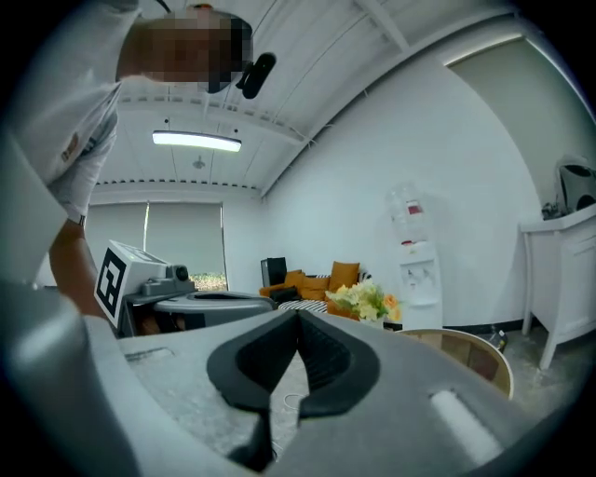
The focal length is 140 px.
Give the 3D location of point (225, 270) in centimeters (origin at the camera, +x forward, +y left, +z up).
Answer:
(279.8, 157.7, -67.1)

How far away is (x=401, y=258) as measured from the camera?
0.889m

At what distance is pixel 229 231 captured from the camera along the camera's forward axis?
116.91 inches

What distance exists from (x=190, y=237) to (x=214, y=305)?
3330 mm

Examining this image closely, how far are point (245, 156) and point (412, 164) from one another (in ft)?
8.398

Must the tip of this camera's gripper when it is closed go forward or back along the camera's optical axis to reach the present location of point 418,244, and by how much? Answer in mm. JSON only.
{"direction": "forward", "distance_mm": 719}

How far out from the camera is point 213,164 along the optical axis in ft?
7.390

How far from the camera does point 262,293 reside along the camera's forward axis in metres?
2.244

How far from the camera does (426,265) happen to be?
29.35 inches

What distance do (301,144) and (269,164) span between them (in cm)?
87.6

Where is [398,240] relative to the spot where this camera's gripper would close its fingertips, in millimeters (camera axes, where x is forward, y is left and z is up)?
(891, -811, 44)

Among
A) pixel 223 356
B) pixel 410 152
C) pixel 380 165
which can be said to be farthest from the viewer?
pixel 380 165

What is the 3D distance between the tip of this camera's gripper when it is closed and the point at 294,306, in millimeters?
1624

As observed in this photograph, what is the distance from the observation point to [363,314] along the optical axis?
0.345m

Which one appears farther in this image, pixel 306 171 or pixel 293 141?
pixel 306 171

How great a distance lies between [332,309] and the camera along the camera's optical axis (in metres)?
1.013

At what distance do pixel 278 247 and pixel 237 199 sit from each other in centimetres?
157.5

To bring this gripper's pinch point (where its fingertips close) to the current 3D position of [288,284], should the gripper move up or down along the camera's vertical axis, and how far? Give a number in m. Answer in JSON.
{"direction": "down", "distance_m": 0.711}

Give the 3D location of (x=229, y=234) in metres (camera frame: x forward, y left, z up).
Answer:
(2.958, 1.553, 0.120)

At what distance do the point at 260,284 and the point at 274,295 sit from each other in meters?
1.377

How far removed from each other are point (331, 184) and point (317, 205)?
1.223ft

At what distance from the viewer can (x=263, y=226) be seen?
339.2 centimetres

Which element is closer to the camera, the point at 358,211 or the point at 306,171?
the point at 358,211

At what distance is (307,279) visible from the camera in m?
2.046

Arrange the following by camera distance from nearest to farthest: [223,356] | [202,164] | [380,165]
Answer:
[223,356]
[380,165]
[202,164]

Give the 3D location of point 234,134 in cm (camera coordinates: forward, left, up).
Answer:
(177.1, 100.5, 163.8)

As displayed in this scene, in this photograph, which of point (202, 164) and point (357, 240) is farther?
point (202, 164)
